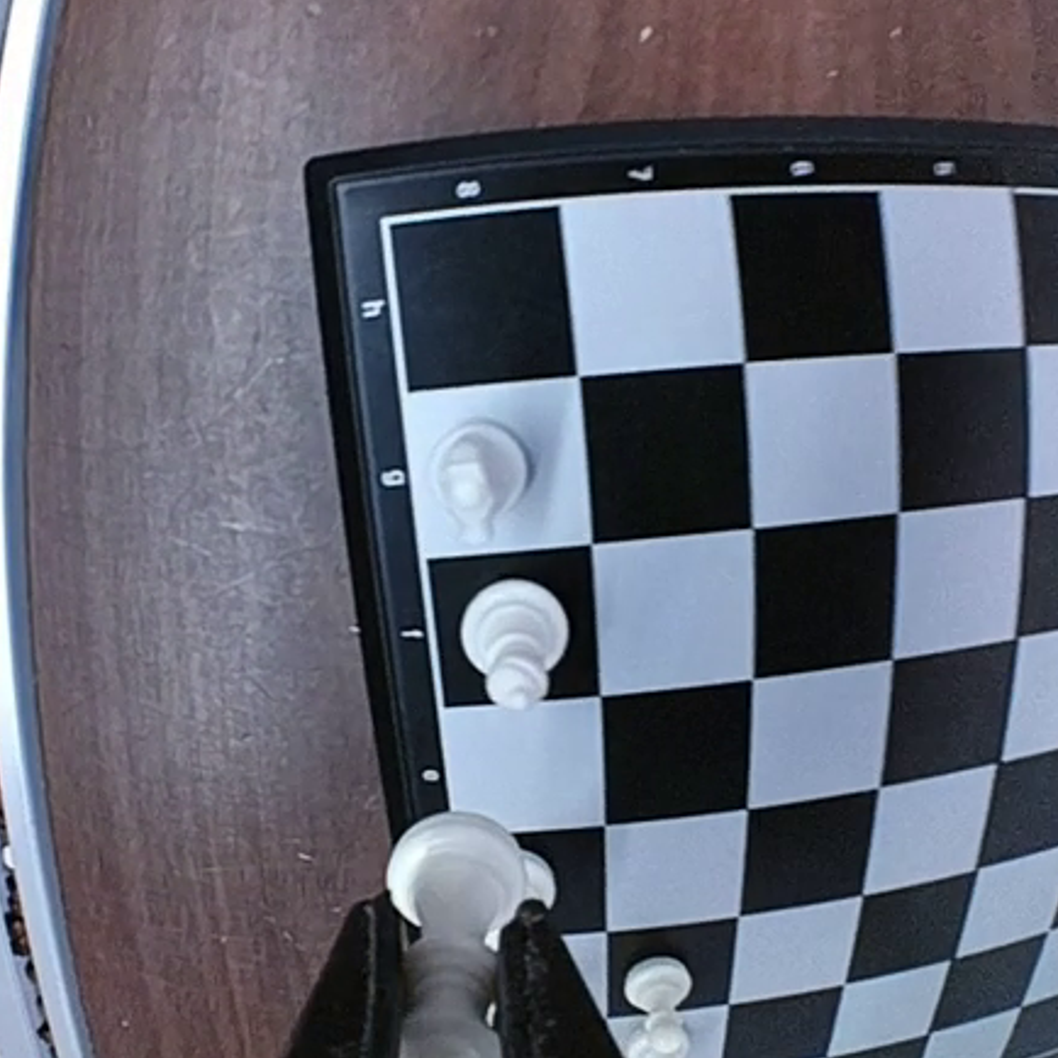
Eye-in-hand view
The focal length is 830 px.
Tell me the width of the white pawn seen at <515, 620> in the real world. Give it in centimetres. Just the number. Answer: 2
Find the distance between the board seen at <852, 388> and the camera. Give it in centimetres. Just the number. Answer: 14
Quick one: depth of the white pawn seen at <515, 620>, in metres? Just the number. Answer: 0.15
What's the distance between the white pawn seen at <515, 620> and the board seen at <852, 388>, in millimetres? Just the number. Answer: 78
